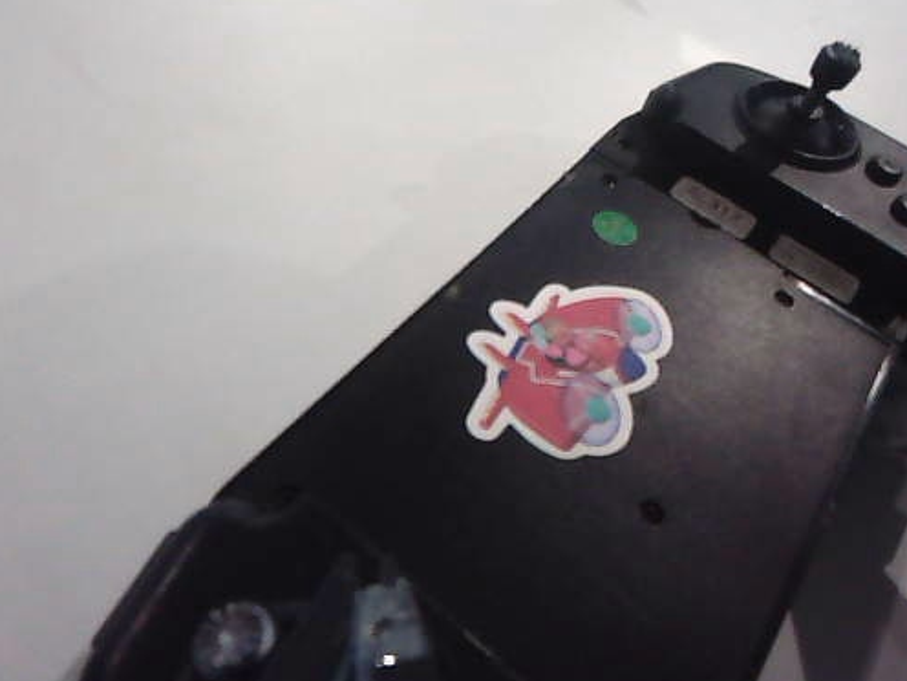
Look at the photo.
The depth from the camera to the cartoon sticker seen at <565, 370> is 6.1 inches.
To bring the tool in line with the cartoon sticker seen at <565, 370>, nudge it right.
